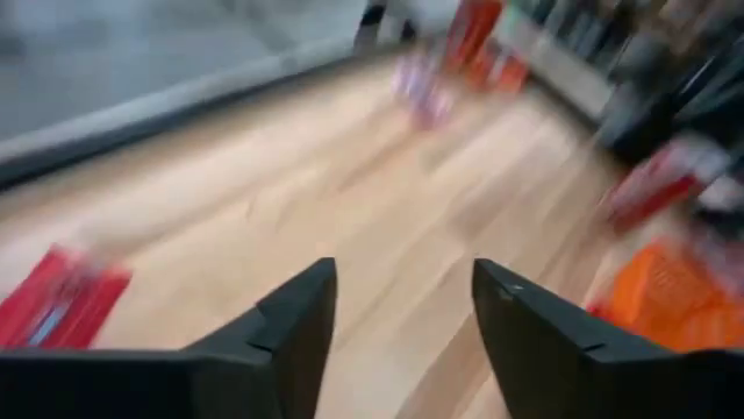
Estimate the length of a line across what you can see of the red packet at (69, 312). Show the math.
Actual size ~ 6.0 cm
Opposite edges: (21, 282), (98, 330)
Size in the image = sqrt((98 - 21)**2 + (330 - 282)**2) = 91 px
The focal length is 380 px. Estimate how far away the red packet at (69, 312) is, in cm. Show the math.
Distance from the camera = focal length * actual size / size in the image = 380 * 6.0 / 91 = 25.1 cm
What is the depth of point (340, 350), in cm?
30.0
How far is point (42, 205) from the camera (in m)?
0.283
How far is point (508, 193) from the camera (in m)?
0.469
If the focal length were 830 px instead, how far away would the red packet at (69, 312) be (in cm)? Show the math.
Distance from the camera = focal length * actual size / size in the image = 830 * 6.0 / 91 = 54.7 cm
